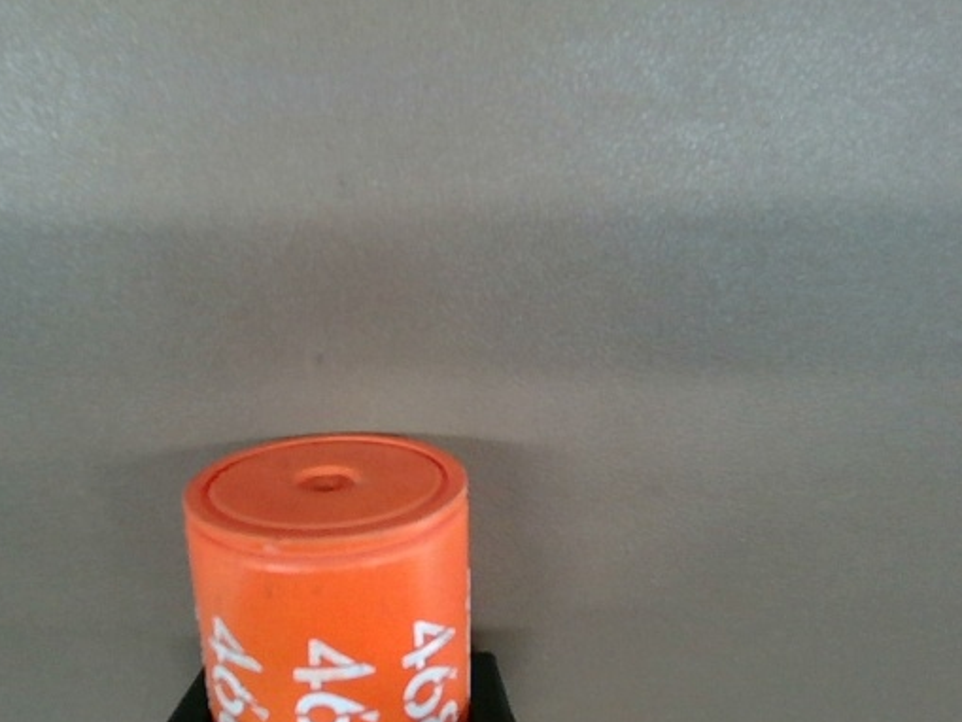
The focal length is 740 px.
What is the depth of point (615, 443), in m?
0.14
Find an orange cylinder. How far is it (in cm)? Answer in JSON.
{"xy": [327, 539], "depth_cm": 10.8}
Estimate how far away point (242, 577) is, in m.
0.11
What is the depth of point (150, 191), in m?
0.13
